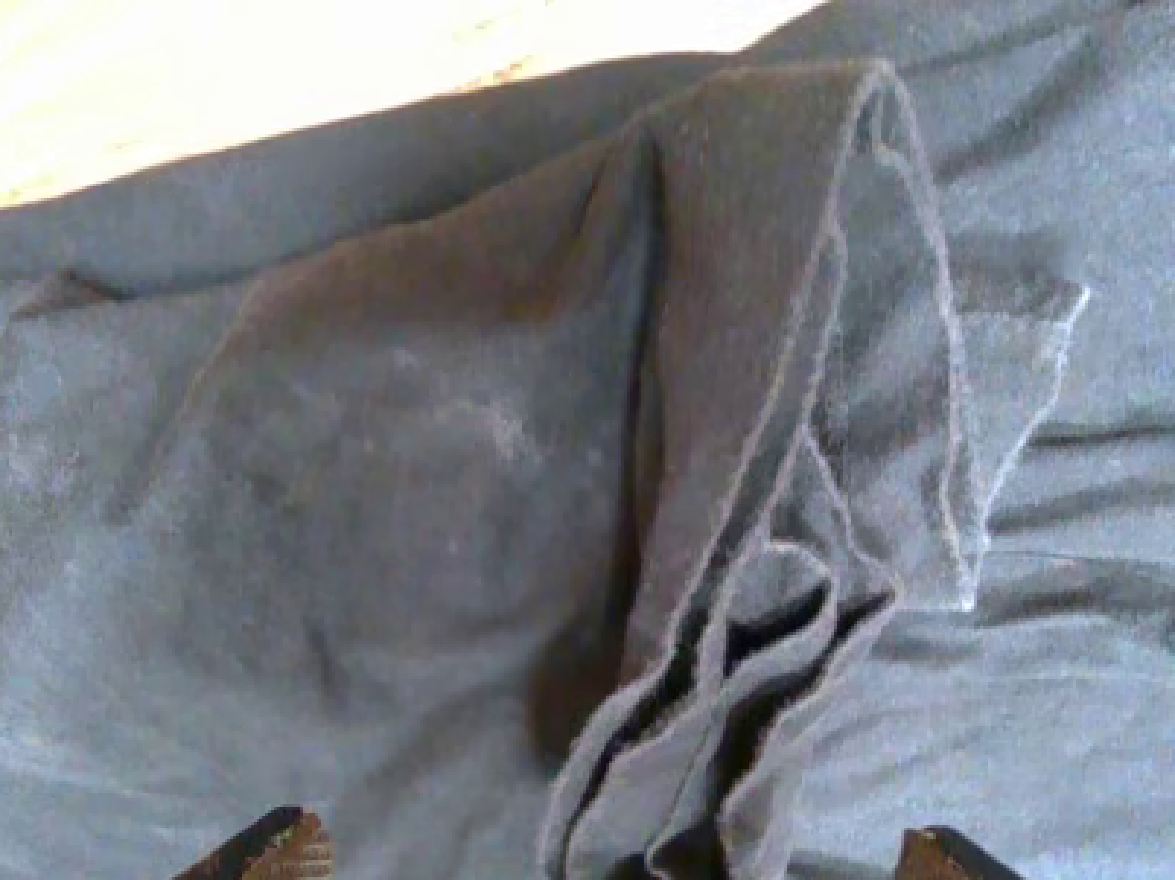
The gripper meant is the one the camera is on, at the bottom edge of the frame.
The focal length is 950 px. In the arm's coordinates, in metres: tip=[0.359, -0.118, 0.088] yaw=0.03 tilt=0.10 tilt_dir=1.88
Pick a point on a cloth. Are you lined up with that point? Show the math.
Cloth: pixel (663, 470)
Going straight down, the gripper lands at: (624, 598)
Error right in the picture ≈ 0.006 m
Error up in the picture ≈ 0.021 m
Picture right, in the arm's axes = (cos(yaw), sin(yaw)) = (cos(0.03), sin(0.03)) = (1.000, 0.030)
Picture up, in the arm's axes = (-sin(yaw), cos(yaw)) = (-0.030, 1.000)
Move = error right × picture right + error up × picture up = 0.006 × (1.000, 0.030) + 0.021 × (-0.030, 1.000) = (0.005, 0.021) m
Goal = tip + move = (0.359, -0.118) + (0.005, 0.021) = (0.364, -0.097) m
Distance to move = √(0.005² + 0.021²) = 0.022 m
Lined up (within 0.02 m)? 0.022 ≥ 0.02, so no
